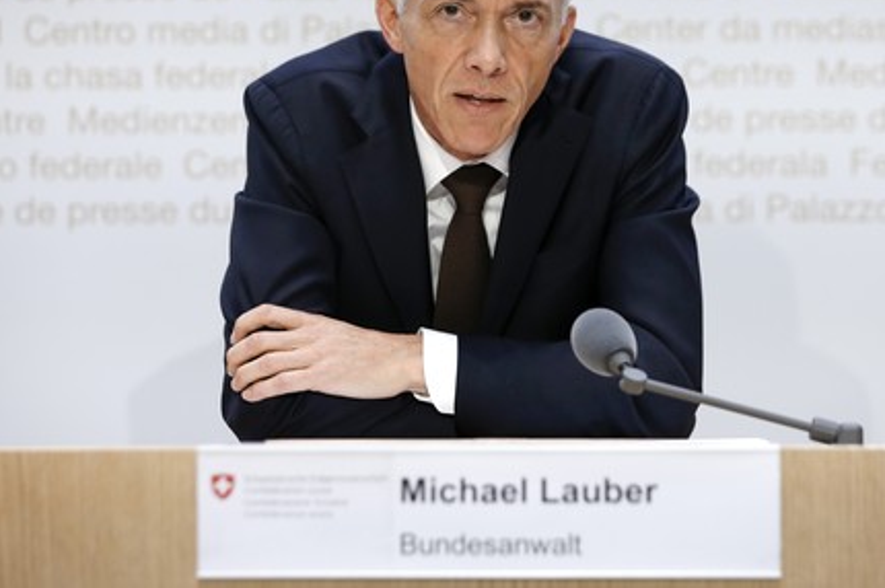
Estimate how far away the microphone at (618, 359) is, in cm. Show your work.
Edges: (578, 317), (860, 446)
True size parallel to the image plane ≈ 39.5 cm
Size in the image = √((860 − 578)² + (446 − 317)²) = 310 px
Focal length ≈ 3290 px
Depth = focal length × true size / size in the image = 3290 × 39.5 / 310 = 419.2 cm
